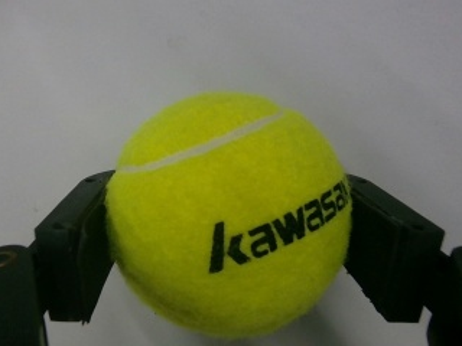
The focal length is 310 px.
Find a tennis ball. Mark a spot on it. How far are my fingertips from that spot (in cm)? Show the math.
Where the fingertips would meet: at (220, 196), depth ≈ 11.2 cm
Tennis ball: at (228, 202), depth ≈ 6.5 cm
Forward = object depth - fingertip depth = 6.5 - 11.2 = -4.7 cm
Right of the fingertips ≈ -0.2 cm
Down from the fingertips ≈ -0.2 cm
Straight-line distance = √(forward² + right² + down²) = √((-4.7)² + (-0.2)² + (-0.2)²) = 4.7 cm
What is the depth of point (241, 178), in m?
0.066
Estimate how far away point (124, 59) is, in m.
0.146
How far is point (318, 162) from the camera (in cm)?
7.3
